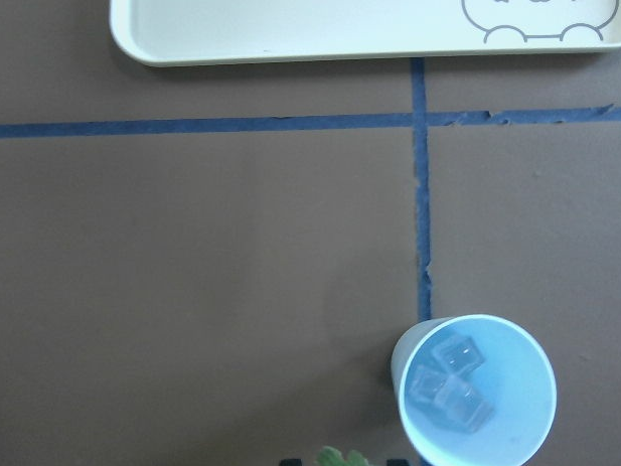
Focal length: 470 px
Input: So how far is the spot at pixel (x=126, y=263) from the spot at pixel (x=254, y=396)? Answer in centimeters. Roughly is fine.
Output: approximately 11 centimetres
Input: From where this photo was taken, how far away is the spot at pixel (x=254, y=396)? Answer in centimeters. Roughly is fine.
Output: approximately 27 centimetres
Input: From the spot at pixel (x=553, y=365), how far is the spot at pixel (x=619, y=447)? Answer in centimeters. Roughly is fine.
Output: approximately 6 centimetres
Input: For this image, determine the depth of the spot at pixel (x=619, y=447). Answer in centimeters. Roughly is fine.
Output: approximately 27 centimetres
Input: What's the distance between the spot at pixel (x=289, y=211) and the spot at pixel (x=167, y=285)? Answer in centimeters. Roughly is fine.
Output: approximately 9 centimetres
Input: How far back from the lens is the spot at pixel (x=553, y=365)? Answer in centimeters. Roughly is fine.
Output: approximately 28 centimetres
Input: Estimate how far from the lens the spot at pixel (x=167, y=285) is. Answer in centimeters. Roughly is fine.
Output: approximately 28 centimetres
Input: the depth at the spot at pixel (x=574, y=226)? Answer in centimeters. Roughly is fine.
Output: approximately 28 centimetres
